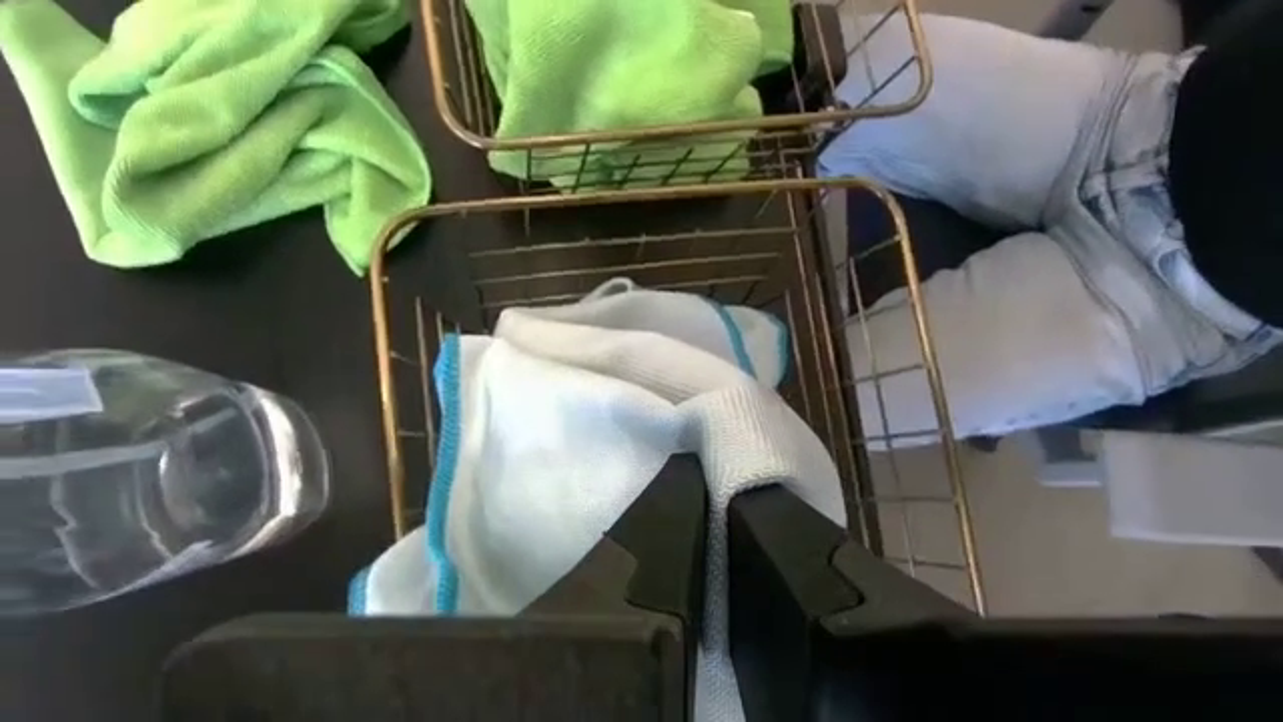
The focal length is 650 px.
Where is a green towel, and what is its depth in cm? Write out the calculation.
Position in the image: (221, 121)
Edges: (41, 136), (413, 136)
Apparent span = 413 - 41 = 372 px
Real span: about 18.0 cm
Distance from the camera = focal length * real span / apparent span = 650 * 18.0 / 372 = 31.5 cm
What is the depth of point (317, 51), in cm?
32.9
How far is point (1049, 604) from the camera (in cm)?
130.8
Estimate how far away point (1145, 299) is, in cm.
64.4
